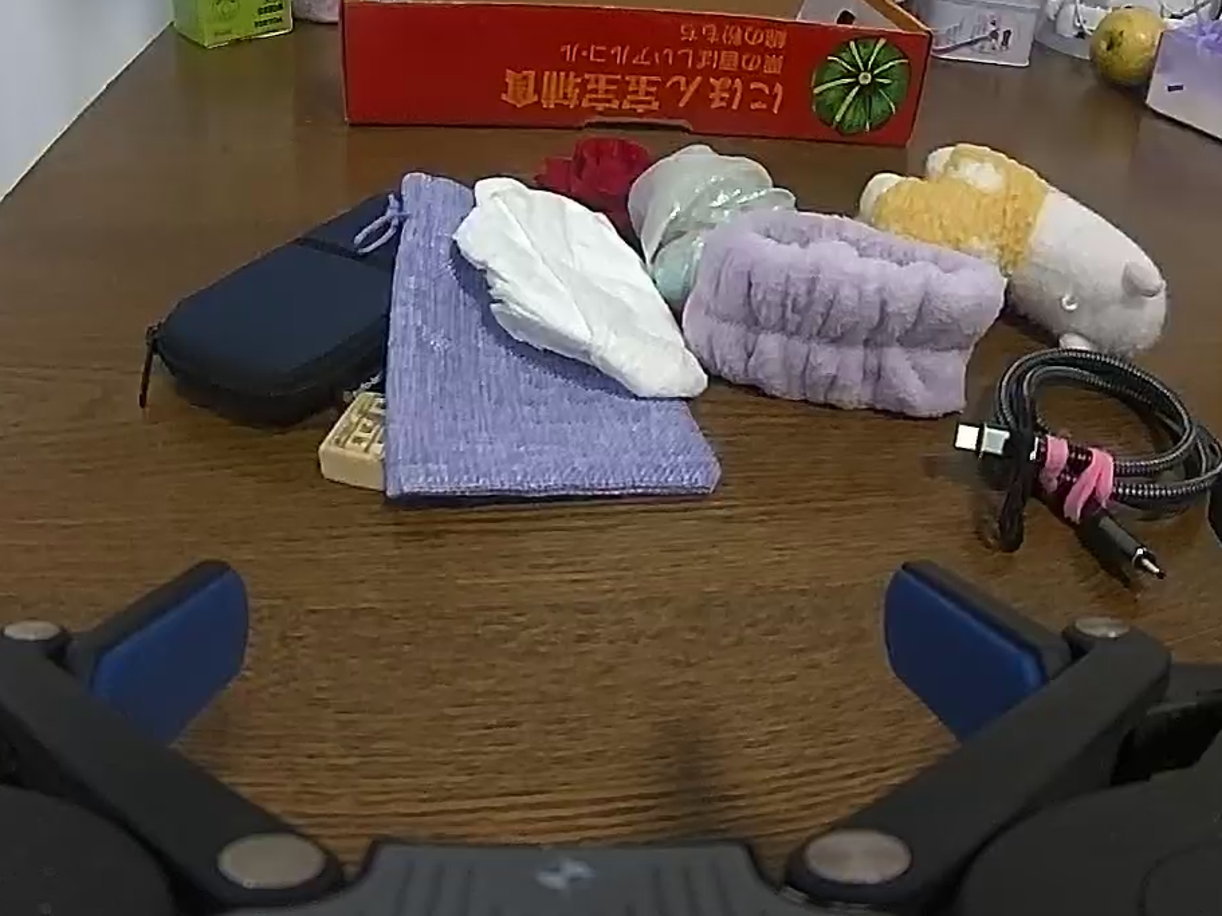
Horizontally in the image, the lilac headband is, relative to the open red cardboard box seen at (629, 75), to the right.
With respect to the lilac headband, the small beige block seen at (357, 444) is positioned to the left in the frame.
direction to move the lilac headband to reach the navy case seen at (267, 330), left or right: left
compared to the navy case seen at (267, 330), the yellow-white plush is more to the right in this shot.
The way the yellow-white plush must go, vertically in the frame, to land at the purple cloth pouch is down.
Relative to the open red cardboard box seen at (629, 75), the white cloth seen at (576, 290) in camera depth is closer.
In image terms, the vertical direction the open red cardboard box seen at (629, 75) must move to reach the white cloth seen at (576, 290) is down.
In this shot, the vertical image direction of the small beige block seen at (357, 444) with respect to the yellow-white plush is down.
